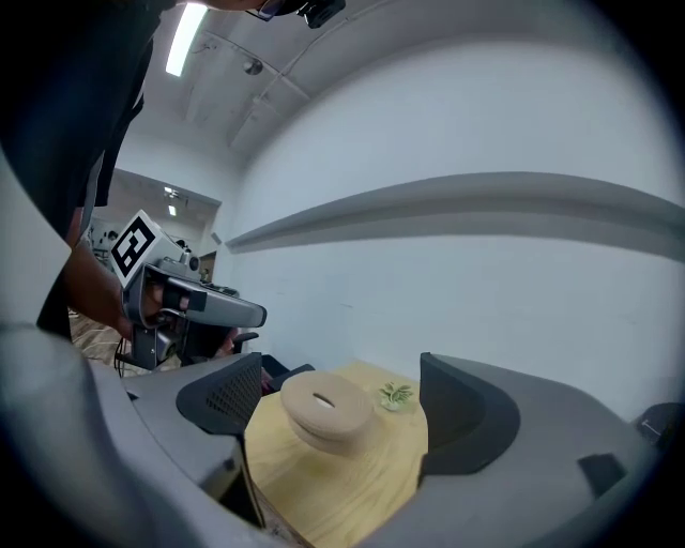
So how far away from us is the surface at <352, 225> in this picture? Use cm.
86.2 centimetres.
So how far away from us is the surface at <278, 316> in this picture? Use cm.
117.3 centimetres.
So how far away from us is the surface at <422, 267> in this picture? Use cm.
61.5 centimetres.
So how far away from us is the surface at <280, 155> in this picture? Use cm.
131.0 centimetres.
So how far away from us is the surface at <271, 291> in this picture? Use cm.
128.6 centimetres.
